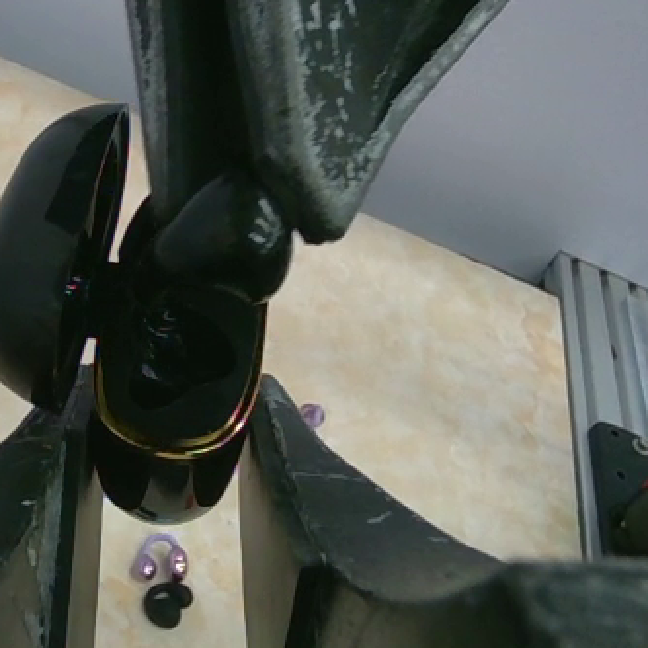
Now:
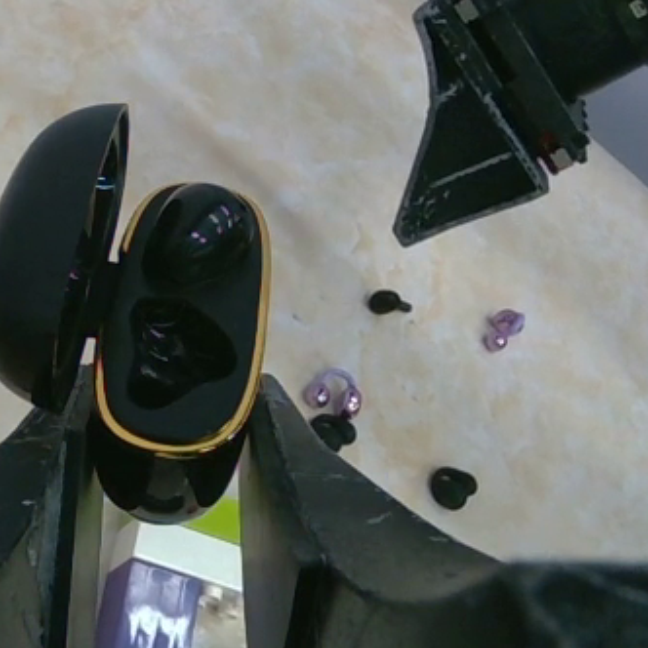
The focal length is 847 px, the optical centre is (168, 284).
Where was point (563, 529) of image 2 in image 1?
hidden
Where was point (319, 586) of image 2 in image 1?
on the gripper
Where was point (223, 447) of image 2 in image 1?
on the gripper
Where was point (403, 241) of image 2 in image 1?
hidden
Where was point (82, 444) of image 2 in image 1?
on the gripper
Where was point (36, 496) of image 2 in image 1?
on the gripper
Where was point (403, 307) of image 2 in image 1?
hidden
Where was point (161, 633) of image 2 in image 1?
out of view
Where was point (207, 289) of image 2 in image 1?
moved
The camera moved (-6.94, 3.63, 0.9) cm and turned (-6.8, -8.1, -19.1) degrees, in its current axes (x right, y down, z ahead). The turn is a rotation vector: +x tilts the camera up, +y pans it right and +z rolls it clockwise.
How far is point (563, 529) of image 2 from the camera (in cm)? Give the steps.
Match in image 1: hidden, so can't triangulate
Estimated depth ≈ 48.1 cm
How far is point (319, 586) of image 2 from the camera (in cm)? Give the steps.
Match in image 1: it moves with the camera, so can't triangulate
Estimated depth ≈ 6.3 cm
